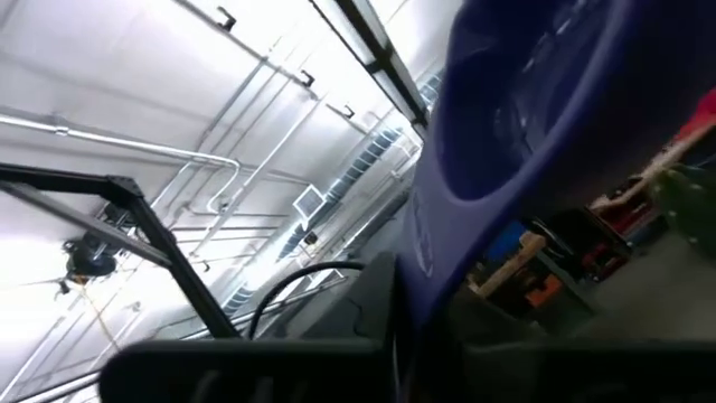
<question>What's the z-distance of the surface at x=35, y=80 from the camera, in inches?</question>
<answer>Roughly 68 in from the viewpoint.</answer>
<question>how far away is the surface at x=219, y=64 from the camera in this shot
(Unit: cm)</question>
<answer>Looks like 238 cm.</answer>
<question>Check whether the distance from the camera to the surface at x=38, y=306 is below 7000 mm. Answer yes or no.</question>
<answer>Yes.</answer>
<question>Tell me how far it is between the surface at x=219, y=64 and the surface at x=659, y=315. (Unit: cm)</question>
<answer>348 cm</answer>
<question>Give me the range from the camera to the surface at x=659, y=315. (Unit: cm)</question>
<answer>About 253 cm.</answer>
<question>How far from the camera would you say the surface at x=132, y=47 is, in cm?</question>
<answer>The camera is 192 cm from the surface at x=132, y=47.</answer>
